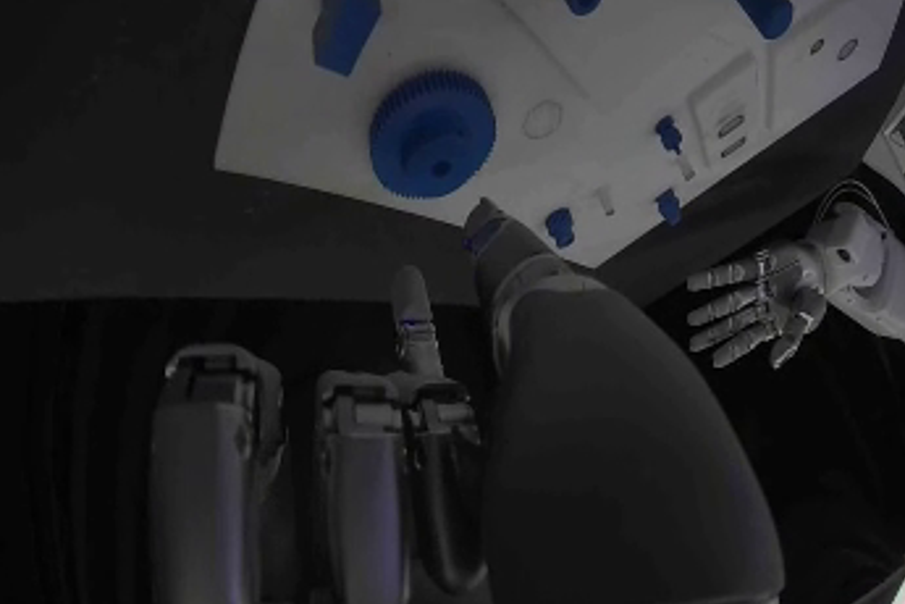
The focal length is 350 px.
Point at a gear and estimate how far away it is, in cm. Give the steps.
Position in the image: (434, 132)
Endpoints: (431, 72), (431, 198)
Apparent size = 198 - 72 = 126 px
Physical size: about 5.3 cm
Distance = focal length * physical size / apparent size = 350 * 5.3 / 126 = 14.7 cm
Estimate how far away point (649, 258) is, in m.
0.476
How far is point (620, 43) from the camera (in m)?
0.129
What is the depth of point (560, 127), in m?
0.188
